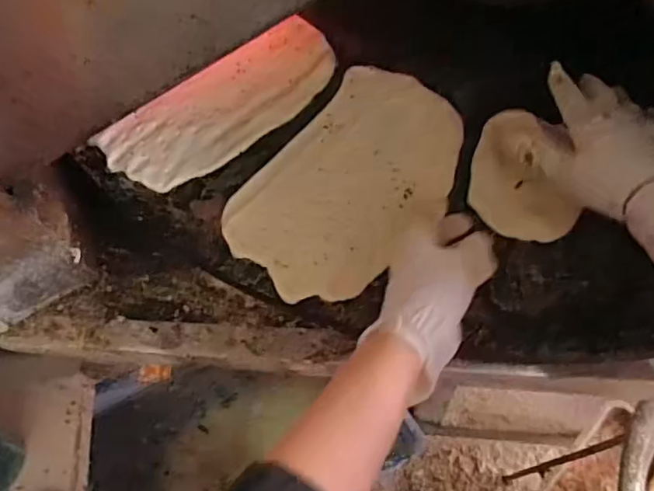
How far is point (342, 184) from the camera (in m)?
0.525
